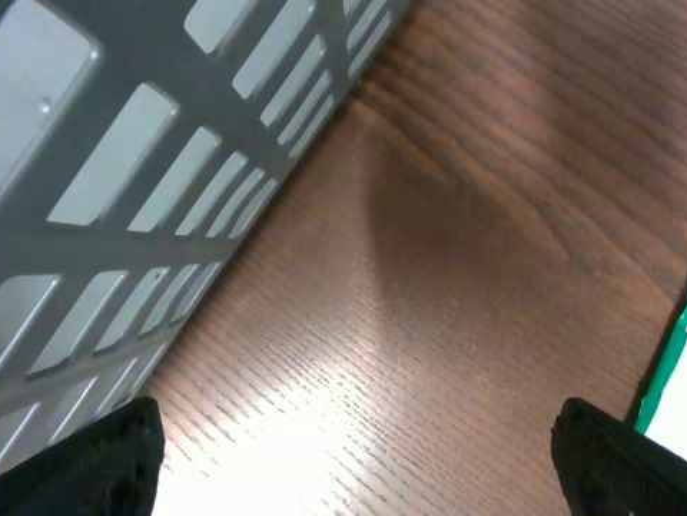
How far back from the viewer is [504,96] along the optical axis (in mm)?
208

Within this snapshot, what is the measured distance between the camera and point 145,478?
0.090 m

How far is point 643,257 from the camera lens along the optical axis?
0.641 ft

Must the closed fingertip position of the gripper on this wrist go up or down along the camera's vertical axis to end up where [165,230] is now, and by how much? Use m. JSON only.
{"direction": "up", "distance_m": 0.042}

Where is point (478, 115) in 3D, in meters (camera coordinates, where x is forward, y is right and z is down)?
(0.210, 0.062, -0.065)

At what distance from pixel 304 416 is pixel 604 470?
0.507 ft

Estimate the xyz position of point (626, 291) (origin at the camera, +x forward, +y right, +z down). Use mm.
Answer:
(196, 122, 14)

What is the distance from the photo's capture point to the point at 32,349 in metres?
0.112

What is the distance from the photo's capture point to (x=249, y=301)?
0.219 meters

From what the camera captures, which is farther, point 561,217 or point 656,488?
point 561,217

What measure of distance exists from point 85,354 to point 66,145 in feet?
0.256

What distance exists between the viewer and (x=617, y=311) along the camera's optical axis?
19.6 centimetres

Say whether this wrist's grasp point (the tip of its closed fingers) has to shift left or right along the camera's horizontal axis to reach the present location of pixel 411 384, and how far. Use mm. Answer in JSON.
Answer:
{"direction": "right", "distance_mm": 29}

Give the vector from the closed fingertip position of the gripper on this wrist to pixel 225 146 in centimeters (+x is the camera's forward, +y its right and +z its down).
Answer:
(3.9, -3.5, -6.6)

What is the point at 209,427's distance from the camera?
0.218m

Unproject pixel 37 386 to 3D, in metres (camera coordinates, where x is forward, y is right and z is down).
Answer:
(0.125, -0.081, 0.034)

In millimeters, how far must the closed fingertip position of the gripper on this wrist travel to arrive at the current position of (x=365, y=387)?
117

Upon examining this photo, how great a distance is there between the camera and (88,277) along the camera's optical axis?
11.4cm

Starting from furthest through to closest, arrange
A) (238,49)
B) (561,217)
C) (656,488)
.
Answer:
(561,217), (238,49), (656,488)

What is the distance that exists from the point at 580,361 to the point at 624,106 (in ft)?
0.373

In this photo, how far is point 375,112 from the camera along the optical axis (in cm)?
21.7

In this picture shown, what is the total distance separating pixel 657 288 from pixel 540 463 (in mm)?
90

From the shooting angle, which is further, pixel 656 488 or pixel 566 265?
pixel 566 265

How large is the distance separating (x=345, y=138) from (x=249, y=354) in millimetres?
110

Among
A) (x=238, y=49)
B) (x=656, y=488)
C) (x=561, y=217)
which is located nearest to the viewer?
(x=656, y=488)

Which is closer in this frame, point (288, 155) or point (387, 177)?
point (288, 155)

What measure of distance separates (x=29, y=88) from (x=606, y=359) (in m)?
0.297
